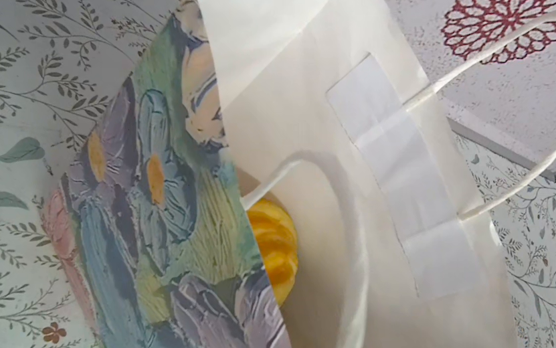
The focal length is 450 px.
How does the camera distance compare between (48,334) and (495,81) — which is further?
(495,81)

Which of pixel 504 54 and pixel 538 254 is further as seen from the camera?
pixel 538 254

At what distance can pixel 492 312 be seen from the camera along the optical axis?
217mm

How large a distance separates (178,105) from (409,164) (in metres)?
0.132

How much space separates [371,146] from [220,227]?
129mm

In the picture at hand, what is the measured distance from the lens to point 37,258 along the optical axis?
0.356 m

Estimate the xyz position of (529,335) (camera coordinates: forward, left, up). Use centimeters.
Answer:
(65.2, -39.3, -23.7)

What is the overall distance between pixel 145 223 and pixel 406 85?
0.148 metres

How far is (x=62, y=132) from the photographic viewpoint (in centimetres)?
39.6

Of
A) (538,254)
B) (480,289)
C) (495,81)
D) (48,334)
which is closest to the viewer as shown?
(480,289)

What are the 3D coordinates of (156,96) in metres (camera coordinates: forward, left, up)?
(0.184, 0.047, 0.028)

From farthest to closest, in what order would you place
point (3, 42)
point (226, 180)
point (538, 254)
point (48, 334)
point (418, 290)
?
point (538, 254)
point (3, 42)
point (48, 334)
point (418, 290)
point (226, 180)

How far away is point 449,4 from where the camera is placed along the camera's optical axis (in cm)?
55.3

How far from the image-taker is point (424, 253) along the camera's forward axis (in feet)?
0.810

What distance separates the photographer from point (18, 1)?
0.414m

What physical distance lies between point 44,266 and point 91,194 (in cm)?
12.9

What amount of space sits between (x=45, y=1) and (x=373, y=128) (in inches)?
13.01

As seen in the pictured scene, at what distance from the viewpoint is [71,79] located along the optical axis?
1.363 ft

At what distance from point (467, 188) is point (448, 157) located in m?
0.018

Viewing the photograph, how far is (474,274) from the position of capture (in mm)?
225

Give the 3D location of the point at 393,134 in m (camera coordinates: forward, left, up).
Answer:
(0.246, -0.064, 0.020)

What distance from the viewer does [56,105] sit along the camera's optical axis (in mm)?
401

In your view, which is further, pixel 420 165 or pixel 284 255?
pixel 284 255
